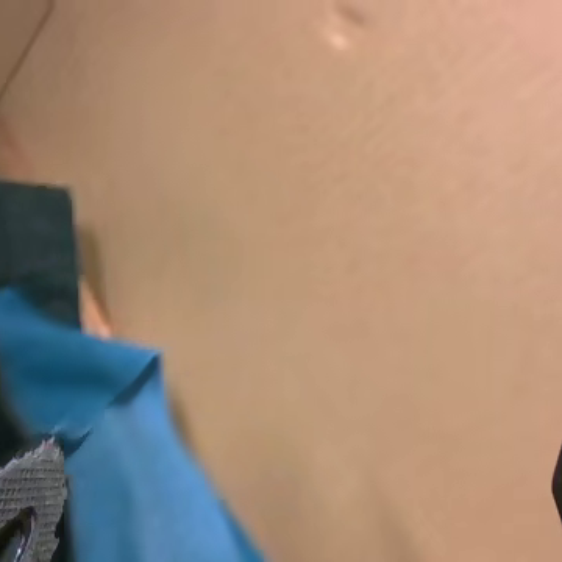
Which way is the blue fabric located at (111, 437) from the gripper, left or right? left
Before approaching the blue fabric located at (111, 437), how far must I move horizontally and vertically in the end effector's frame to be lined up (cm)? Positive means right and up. -8.9, -8.7
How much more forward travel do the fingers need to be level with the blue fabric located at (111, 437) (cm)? 9.8
